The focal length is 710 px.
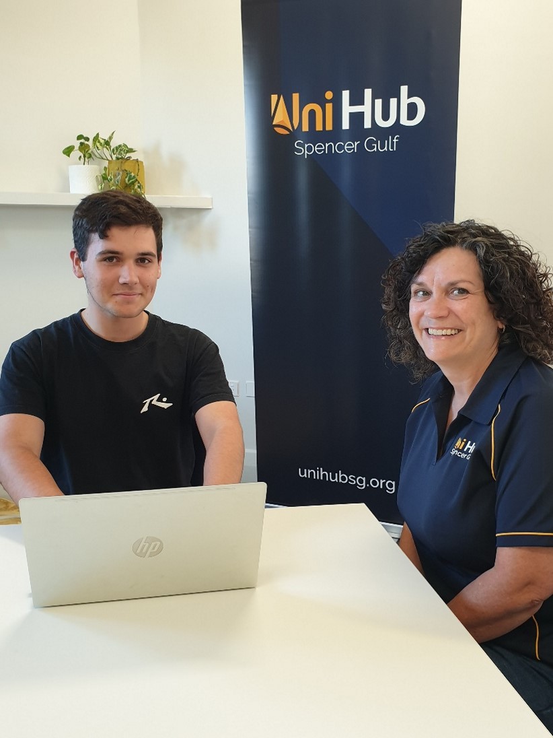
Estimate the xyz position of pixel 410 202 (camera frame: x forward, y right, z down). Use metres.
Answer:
(2.79, 0.53, -0.65)

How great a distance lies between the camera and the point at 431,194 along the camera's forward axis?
276 centimetres

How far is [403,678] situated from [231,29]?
125 inches

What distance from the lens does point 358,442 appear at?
3.03 m

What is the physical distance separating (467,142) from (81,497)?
8.41 ft

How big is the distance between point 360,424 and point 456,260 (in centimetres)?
154

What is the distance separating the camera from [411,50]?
105 inches

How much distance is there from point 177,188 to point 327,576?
108 inches

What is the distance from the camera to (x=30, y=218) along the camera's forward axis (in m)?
3.58

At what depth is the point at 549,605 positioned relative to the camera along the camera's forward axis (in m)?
1.38

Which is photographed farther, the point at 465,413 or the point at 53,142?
the point at 53,142

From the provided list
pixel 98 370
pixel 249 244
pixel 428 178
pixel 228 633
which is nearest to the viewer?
pixel 228 633

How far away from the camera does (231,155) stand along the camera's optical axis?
3527mm

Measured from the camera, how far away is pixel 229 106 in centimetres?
347

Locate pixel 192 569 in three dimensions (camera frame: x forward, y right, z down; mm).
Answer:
(1229, -146, 346)

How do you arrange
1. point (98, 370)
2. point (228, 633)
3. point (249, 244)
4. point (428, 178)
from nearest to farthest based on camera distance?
point (228, 633) → point (98, 370) → point (428, 178) → point (249, 244)

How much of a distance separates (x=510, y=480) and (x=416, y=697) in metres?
0.51

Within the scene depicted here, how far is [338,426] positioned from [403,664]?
2.02 metres

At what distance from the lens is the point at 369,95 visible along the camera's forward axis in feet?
9.04

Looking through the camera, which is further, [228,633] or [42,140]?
[42,140]

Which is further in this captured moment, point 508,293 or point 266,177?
point 266,177

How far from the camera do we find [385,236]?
2846 mm

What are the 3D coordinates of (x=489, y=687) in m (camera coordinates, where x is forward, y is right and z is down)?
(0.98, 0.29, 0.44)
